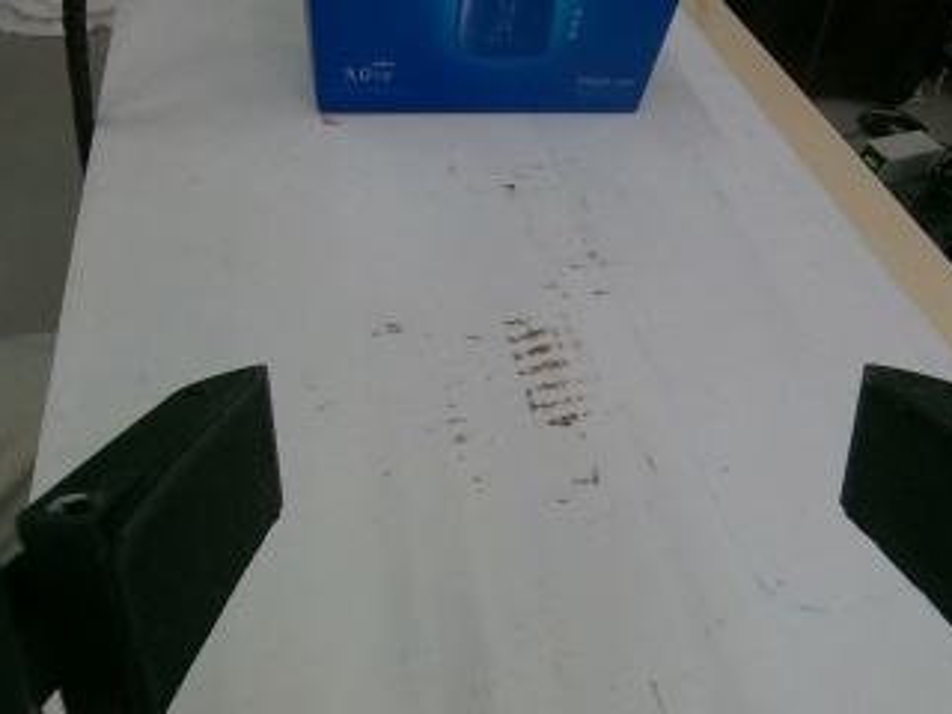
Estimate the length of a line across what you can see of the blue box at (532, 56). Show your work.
Actual span ≈ 24.3 cm
Edge pixels: (313, 56), (655, 56)
Apparent span = 655 - 313 = 342 px
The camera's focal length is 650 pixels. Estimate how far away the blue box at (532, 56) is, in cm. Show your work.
Depth = focal length * actual span / apparent span = 650 * 24.3 / 342 = 46.2 cm
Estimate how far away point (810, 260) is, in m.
0.436
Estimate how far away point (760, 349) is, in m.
0.380
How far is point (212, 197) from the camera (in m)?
0.388
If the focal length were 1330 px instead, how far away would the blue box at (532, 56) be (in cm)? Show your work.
Depth = focal length * actual span / apparent span = 1330 * 24.3 / 342 = 94.5 cm
